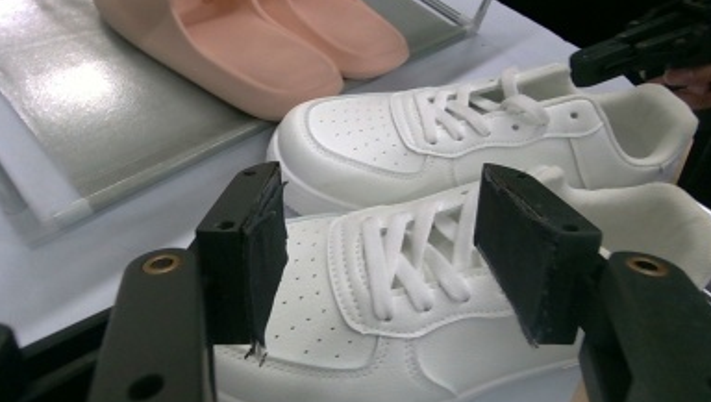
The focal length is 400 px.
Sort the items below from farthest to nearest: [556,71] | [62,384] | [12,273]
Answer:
[556,71]
[12,273]
[62,384]

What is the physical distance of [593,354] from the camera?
0.242ft

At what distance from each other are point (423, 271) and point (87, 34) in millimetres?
338

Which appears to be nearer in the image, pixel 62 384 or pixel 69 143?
pixel 62 384

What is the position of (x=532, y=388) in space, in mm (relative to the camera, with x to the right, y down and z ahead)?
(103, 109, 233)

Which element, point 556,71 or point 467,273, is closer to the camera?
point 467,273

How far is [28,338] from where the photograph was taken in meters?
0.191

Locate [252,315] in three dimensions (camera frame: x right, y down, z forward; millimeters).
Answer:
(-21, 23, 82)

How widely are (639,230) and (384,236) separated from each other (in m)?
0.144

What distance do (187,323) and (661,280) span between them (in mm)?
78

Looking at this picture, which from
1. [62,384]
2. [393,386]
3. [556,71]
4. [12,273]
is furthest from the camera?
[556,71]

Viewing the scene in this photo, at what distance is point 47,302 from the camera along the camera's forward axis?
20.2cm

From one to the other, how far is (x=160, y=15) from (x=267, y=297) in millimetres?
284

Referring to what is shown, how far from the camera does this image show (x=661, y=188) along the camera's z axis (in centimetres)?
21.3

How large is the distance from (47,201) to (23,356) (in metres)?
0.215

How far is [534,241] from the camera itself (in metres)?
0.084

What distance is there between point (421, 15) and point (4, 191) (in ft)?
1.436

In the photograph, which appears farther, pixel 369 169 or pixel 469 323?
pixel 369 169

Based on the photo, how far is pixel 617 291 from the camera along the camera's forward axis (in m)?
0.068

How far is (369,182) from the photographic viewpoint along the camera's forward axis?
9.27 inches

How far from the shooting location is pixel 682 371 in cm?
5.1

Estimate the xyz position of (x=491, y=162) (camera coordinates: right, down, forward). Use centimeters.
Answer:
(8.1, -2.3, 23.8)

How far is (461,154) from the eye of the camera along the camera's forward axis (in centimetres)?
23.6
